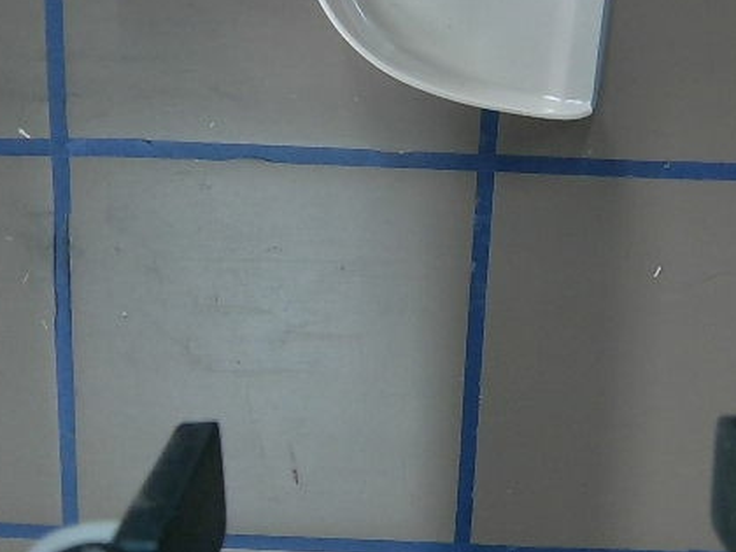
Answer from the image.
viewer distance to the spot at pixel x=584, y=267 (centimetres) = 46
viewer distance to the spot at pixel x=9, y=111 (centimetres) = 46
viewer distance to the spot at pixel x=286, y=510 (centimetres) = 51
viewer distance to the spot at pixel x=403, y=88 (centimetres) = 44
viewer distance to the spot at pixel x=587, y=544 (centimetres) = 50
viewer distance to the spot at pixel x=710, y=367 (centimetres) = 47
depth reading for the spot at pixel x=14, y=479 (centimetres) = 51
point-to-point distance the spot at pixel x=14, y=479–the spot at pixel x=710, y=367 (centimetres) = 42
